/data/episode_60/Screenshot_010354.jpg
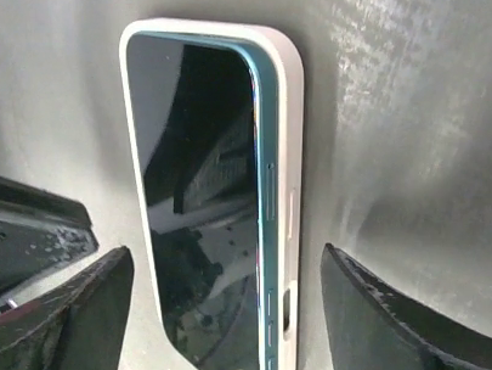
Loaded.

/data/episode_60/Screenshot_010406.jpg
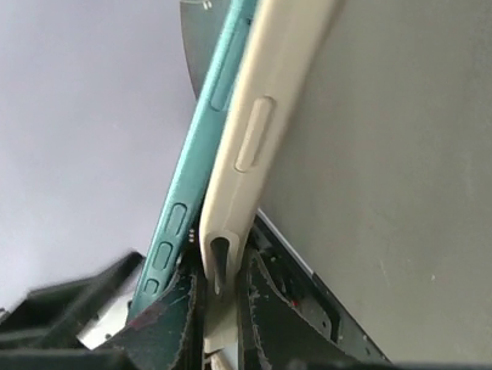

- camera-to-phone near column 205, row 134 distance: 99 millimetres
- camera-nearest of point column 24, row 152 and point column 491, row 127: point column 491, row 127
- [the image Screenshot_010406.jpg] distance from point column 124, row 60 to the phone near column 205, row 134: 585 millimetres
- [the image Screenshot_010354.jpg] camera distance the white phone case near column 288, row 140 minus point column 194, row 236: -35 millimetres
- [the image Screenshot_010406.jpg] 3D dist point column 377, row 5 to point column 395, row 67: 37 millimetres
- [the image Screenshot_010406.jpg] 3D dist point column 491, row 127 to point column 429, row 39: 55 millimetres
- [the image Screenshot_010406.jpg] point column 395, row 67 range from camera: 271 millimetres
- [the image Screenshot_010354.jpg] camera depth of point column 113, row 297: 125 millimetres
